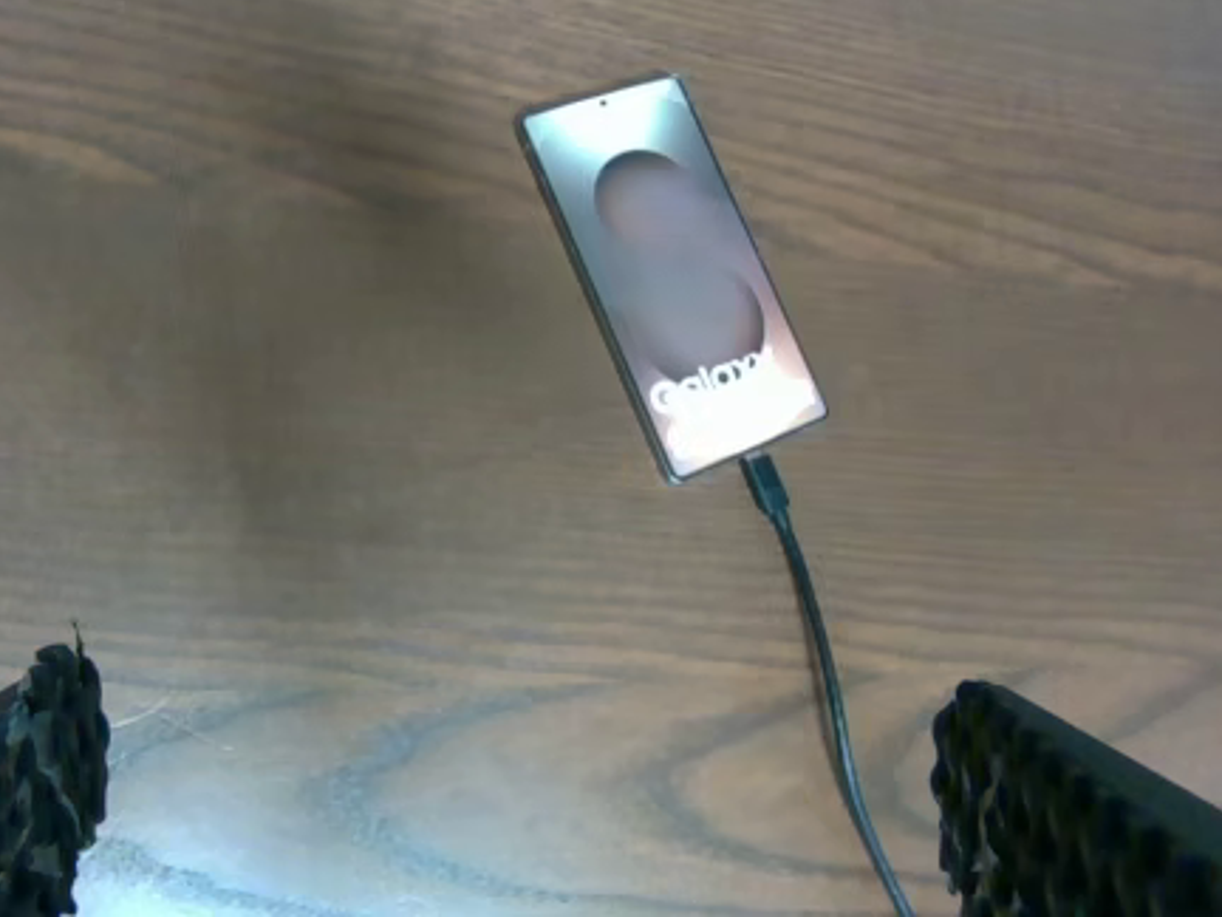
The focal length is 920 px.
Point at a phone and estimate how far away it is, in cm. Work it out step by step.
Pixel: (674, 275)
Endpoints: (593, 93), (749, 451)
Size in the image = √((749 − 593)² + (451 − 93)²) = 391 px
Real size ≈ 16.1 cm
Distance from the camera = focal length × real size / size in the image = 920 × 16.1 / 391 = 37.9 cm
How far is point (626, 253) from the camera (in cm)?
37.2
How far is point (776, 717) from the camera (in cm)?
35.4
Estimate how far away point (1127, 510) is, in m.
0.419
